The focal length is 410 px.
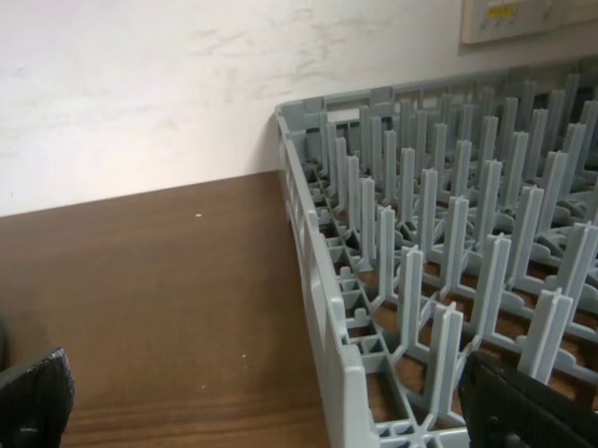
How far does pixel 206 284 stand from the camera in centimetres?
39.5

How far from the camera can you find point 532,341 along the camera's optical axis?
0.232 meters

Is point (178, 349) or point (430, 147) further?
point (430, 147)

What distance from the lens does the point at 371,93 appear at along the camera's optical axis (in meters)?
0.569

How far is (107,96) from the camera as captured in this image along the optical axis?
52.3 cm

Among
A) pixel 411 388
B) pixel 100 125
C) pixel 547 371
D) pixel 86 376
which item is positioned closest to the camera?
pixel 547 371

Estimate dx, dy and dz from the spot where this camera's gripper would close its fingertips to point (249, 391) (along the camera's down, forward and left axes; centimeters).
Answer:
(8.4, 19.0, 2.6)

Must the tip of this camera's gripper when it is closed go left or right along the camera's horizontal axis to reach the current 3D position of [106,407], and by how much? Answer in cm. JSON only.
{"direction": "left", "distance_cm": 13.0}

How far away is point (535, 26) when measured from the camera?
56.9 cm

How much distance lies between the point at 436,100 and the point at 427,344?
0.394 m

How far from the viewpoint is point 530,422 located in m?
0.075

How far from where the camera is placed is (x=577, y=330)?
302 mm

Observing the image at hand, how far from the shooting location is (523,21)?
562 millimetres

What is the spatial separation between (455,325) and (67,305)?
14.05 inches

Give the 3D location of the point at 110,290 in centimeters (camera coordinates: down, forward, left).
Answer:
(6.9, 39.9, 19.5)

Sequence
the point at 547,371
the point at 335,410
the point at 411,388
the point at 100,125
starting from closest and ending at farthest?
the point at 335,410, the point at 547,371, the point at 411,388, the point at 100,125

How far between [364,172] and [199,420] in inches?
14.65

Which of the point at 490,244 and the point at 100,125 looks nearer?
the point at 490,244

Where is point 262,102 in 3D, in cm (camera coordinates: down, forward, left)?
(-17.0, 56.3, 5.2)

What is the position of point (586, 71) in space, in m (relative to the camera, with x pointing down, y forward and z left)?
(-0.208, 0.585, -0.389)

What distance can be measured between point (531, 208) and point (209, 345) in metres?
0.264

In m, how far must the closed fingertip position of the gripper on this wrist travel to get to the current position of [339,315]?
0.109

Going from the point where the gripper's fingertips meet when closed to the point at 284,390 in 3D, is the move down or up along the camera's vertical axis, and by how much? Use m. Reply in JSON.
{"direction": "down", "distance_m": 0.082}

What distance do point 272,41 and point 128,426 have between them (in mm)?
466

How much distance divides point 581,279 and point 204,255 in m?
0.328

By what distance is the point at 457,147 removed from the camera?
0.454 m
